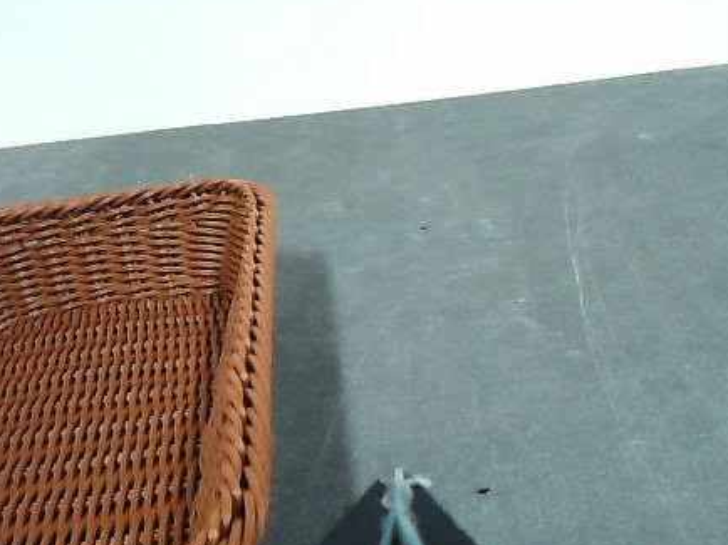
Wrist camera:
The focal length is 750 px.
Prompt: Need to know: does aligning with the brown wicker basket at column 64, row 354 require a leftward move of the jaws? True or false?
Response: true

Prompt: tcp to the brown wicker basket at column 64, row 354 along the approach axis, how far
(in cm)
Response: 23.5 cm

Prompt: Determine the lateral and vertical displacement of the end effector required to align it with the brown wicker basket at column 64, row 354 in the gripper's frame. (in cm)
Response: 16.7 cm left / 6.5 cm down

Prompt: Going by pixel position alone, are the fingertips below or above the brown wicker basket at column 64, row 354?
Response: below

